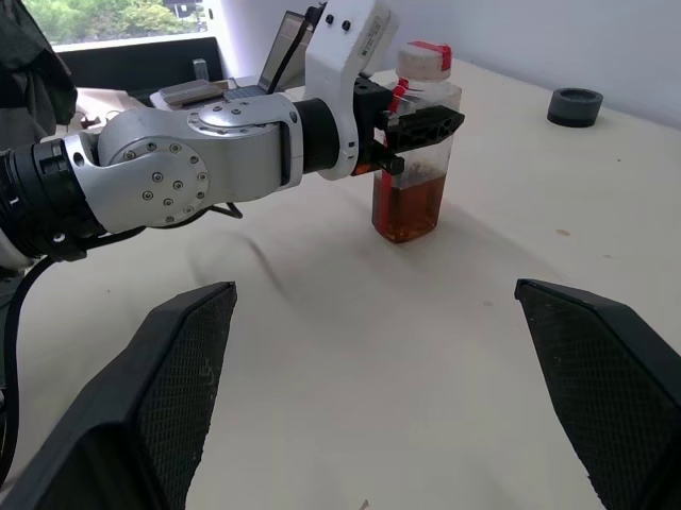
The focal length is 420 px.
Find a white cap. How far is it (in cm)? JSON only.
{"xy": [421, 61], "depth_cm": 30.4}
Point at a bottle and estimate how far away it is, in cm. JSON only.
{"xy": [408, 199], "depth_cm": 35.8}
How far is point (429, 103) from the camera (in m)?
0.308
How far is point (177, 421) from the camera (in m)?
0.068
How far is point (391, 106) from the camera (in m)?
0.296
